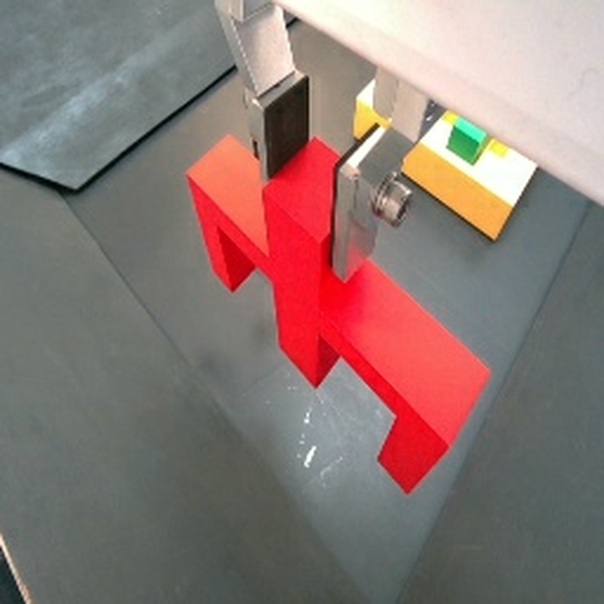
Is the gap between the camera and the spot at column 388, row 565 smaller than 150 mm?
No.
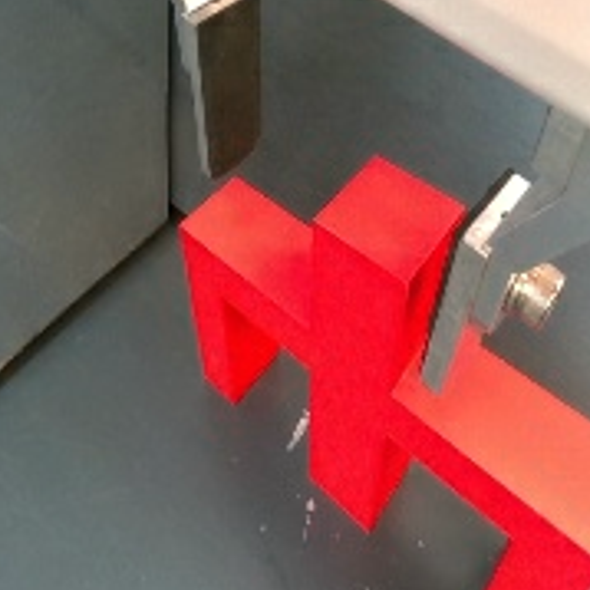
Is the gap between the camera and the spot at column 189, row 416 smaller than 500 mm?
Yes.
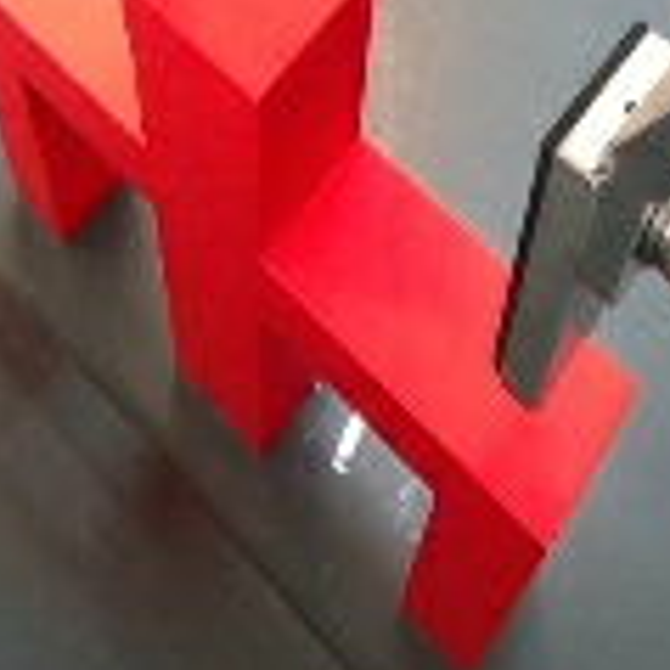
Is the gap between the camera and the spot at column 267, row 216 smaller than 70 mm?
No.
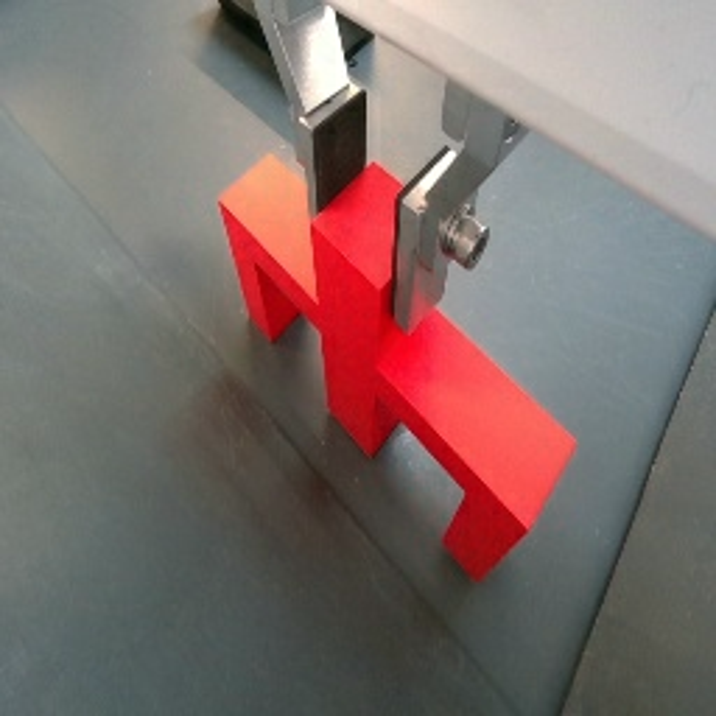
Is the gap between the camera and the spot at column 104, row 180 smaller than 600 mm?
Yes.
